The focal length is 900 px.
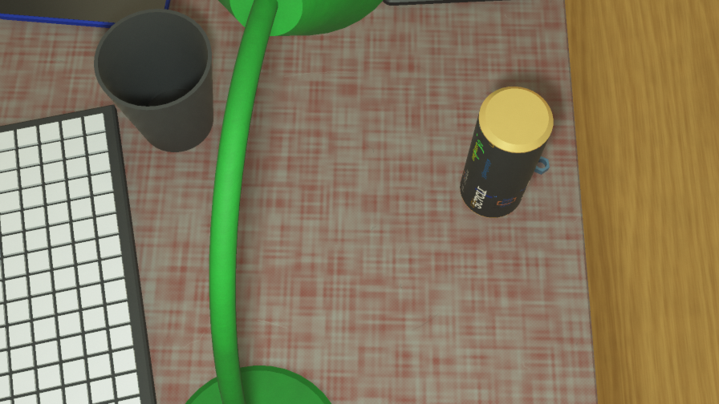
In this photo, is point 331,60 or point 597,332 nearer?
point 331,60

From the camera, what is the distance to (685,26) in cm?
177.4

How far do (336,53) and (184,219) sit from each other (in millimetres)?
204

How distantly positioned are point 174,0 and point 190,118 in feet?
0.565

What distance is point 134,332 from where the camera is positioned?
69.5 centimetres

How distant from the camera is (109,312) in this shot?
698 mm

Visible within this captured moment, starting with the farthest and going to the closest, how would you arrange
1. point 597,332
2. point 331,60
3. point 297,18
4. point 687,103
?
point 687,103 > point 597,332 > point 331,60 > point 297,18

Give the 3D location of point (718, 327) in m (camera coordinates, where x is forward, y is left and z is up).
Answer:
(1.541, -0.618, -0.216)

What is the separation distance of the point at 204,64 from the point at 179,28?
0.115 feet

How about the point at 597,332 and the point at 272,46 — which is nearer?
the point at 272,46

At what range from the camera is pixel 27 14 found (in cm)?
81.4

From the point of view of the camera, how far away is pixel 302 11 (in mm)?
485

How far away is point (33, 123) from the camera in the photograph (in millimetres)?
765

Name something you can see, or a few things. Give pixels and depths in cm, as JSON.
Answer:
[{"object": "cup", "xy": [158, 75], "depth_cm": 76.9}, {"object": "can", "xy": [505, 150], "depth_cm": 62.8}]

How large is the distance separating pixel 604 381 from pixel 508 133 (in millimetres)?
992

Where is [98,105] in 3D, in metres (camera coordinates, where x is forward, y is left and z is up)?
(0.788, 0.230, 0.085)

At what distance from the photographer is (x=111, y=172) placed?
0.747m

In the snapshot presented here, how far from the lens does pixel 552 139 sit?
2.547ft
